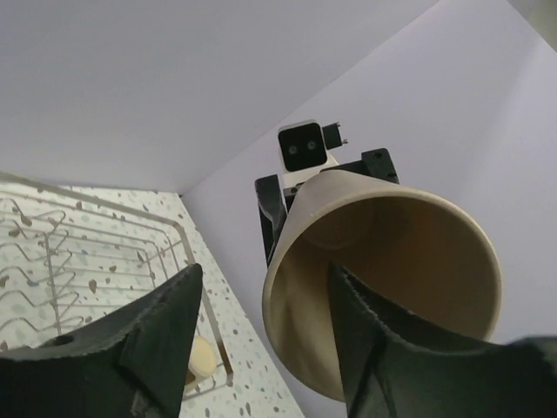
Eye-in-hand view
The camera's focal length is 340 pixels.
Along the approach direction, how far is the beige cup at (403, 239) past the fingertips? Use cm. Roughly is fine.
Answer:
3 centimeters.
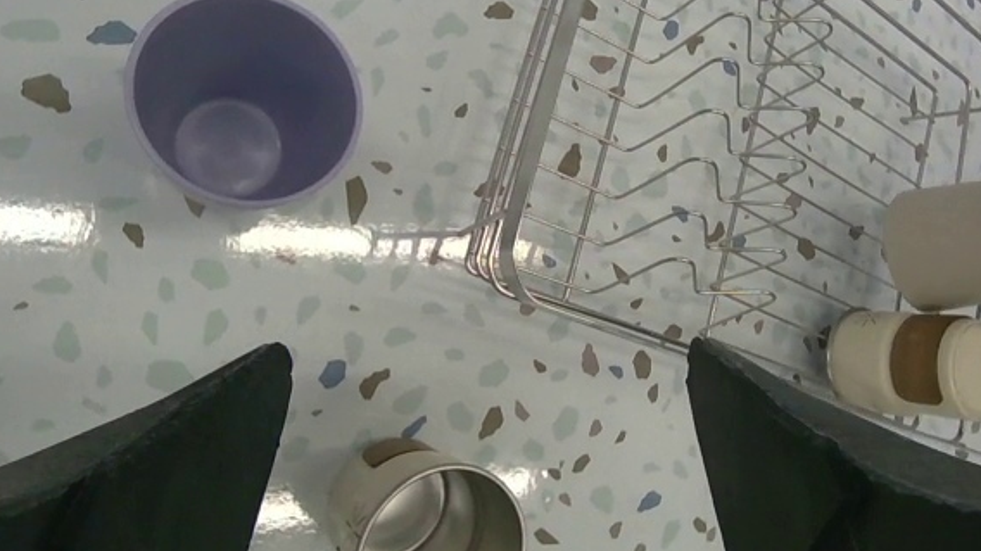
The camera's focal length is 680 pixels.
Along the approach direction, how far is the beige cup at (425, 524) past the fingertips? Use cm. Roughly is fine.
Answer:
5 centimeters.
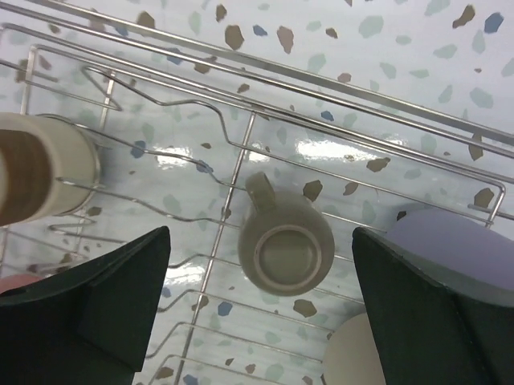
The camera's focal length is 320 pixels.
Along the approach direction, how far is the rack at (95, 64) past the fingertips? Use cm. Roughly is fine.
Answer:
16 centimeters.
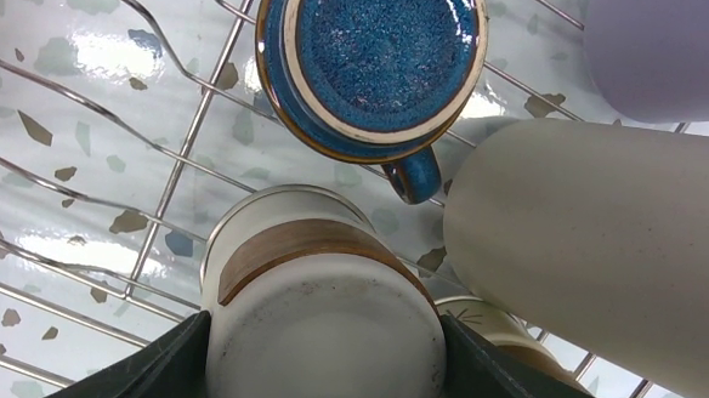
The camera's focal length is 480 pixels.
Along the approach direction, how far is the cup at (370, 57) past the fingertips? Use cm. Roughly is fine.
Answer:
3 centimeters.
